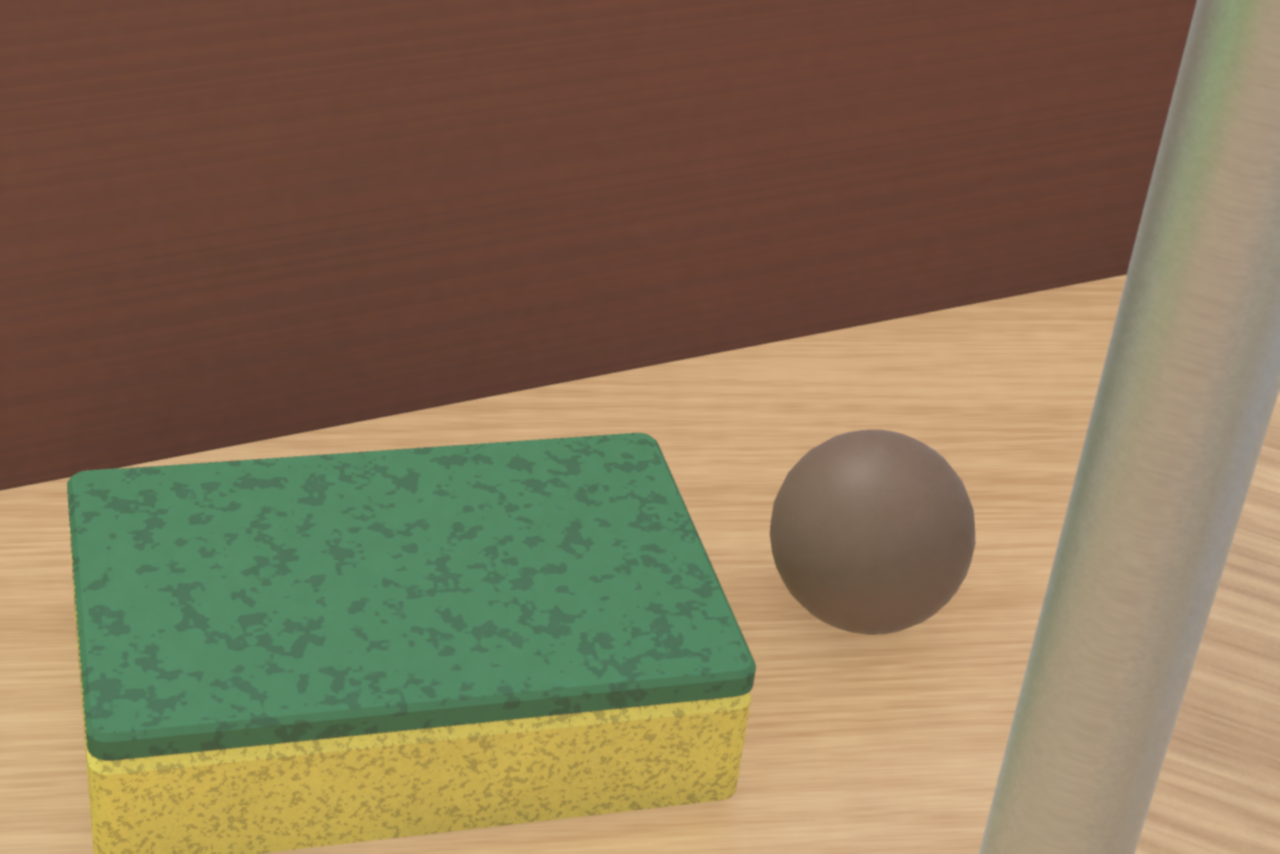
The surface at x=413, y=571 lies at roughly 38.8 centimeters from the camera.
Measured in 3D, the distance from the ball located at x=872, y=532 to the sponge located at x=397, y=645 is 9.4 centimeters.
Comparing the surface at x=201, y=524 and the surface at x=293, y=451, the more distant object is the surface at x=293, y=451.
Relative to the camera, the sponge located at x=397, y=645 sits at a depth of 37.2 centimeters.
As the crow flies, the surface at x=293, y=451 to the surface at x=413, y=571 is 8.8 centimeters.
